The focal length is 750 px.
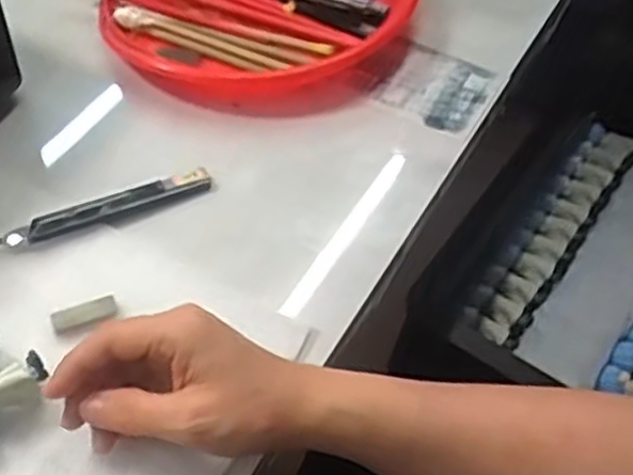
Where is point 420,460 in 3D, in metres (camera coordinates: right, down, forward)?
(0.046, 0.104, 0.372)

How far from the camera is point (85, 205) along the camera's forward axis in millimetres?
450

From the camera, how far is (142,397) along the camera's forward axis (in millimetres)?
338

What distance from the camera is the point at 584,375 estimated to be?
684 millimetres

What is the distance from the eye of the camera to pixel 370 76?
0.56 meters

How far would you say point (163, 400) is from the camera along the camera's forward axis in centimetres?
33.8

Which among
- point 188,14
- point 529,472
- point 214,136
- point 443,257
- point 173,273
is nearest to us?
point 529,472

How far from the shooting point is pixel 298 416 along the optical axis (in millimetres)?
348

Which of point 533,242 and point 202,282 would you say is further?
point 533,242

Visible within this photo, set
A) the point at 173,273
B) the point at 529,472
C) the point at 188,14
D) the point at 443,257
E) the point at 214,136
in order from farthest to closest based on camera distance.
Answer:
the point at 443,257 → the point at 188,14 → the point at 214,136 → the point at 173,273 → the point at 529,472

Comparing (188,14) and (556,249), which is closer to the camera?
(188,14)

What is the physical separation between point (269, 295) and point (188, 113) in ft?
0.53

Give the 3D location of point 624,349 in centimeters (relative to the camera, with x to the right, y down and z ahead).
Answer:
(25.5, 9.4, 70.1)

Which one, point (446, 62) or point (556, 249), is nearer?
point (446, 62)

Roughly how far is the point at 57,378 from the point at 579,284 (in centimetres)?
53.2

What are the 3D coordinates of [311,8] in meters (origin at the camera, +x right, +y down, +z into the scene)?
(-0.005, -0.178, 0.582)

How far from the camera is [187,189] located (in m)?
0.47

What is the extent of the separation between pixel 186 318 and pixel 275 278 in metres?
0.11

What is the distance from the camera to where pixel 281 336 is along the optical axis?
42.3 cm

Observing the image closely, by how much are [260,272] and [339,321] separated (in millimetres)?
55

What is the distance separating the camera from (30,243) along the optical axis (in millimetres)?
430

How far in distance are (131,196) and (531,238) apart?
44.2 cm
